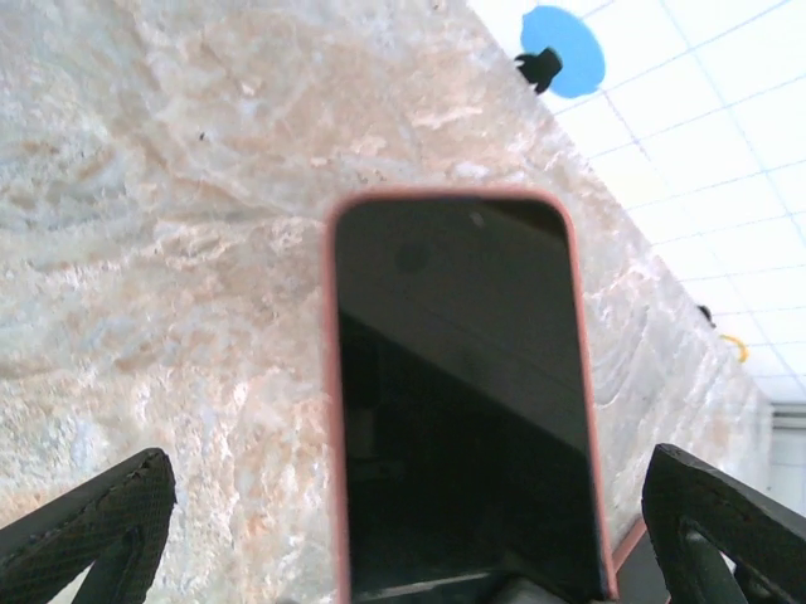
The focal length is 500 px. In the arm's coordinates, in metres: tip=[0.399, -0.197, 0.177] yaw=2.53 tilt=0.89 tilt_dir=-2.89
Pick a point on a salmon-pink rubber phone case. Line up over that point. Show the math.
Salmon-pink rubber phone case: pixel (340, 535)
Where the gripper would land: (327, 456)
Error right in the image ~ 0.005 m
Error up in the image ~ -0.020 m
Image right, in the arm's axes = (cos(yaw), sin(yaw)) = (cos(2.53), sin(2.53)) = (-0.819, 0.574)
Image up, in the arm's axes = (-sin(yaw), cos(yaw)) = (-0.574, -0.819)
Move = error right * image right + error up * image up = 0.005 * (-0.819, 0.574) + (-0.020) * (-0.574, -0.819) = (0.007, 0.019) m
Target = tip + move = (0.399, -0.197) + (0.007, 0.019) = (0.406, -0.178) m
Length of the move = sqrt(0.007**2 + 0.019**2) = 0.02025 m
Lined up already (within 0.02 m)? 0.02025 >= 0.02, so no
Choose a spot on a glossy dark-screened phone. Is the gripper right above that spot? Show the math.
Glossy dark-screened phone: pixel (462, 430)
Where the gripper would land: (327, 456)
Error right in the image ~ 0.034 m
Error up in the image ~ 0.004 m
Image right, in the arm's axes = (cos(yaw), sin(yaw)) = (cos(2.53), sin(2.53)) = (-0.819, 0.574)
Image up, in the arm's axes = (-sin(yaw), cos(yaw)) = (-0.574, -0.819)
Move = error right * image right + error up * image up = 0.034 * (-0.819, 0.574) + 0.004 * (-0.574, -0.819) = (-0.030, 0.016) m
Target = tip + move = (0.399, -0.197) + (-0.030, 0.016) = (0.369, -0.181) m
Length of the move = sqrt((-0.030)**2 + 0.016**2) = 0.034 m
Lined up (within 0.02 m)? 0.034 >= 0.02, so no
